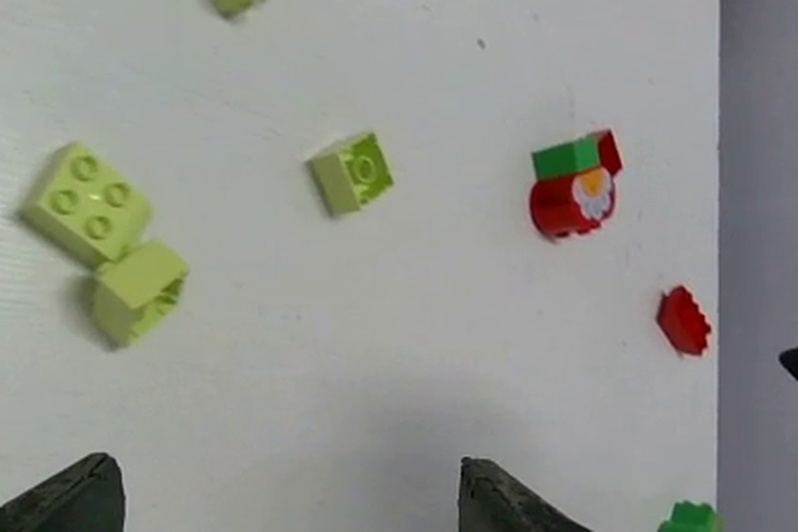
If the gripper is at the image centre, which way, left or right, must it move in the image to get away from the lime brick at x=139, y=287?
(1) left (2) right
2
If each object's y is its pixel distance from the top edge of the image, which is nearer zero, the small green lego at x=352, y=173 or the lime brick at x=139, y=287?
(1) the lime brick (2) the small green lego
2
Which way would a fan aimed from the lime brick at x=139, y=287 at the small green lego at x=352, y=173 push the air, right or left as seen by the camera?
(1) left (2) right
2
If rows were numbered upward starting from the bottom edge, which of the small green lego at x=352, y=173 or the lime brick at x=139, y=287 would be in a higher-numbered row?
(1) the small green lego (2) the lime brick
1
